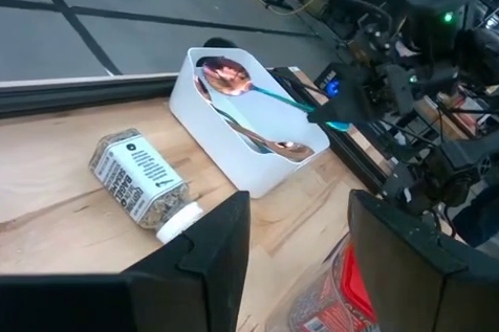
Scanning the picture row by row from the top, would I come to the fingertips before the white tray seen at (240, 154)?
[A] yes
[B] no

B

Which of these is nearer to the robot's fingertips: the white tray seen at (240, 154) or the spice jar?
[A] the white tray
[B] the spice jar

B

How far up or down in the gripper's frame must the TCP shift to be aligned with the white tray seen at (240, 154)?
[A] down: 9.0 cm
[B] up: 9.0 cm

A

